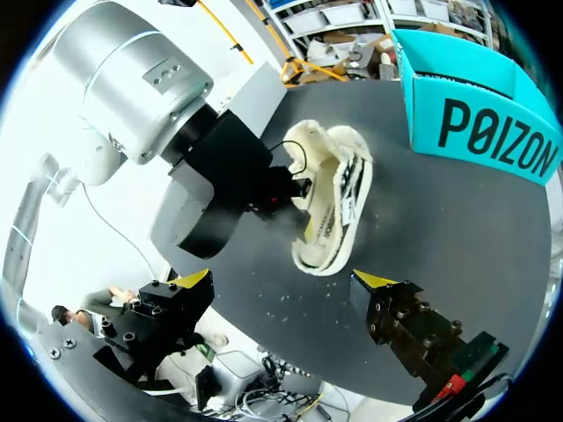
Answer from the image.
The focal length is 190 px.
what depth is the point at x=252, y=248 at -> 34.9 cm
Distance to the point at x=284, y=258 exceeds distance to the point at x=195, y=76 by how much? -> 21.3 cm
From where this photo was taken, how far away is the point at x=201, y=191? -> 13.0 cm
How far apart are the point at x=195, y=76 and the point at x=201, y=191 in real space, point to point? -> 8.6 cm
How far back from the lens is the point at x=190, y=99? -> 9.9 cm
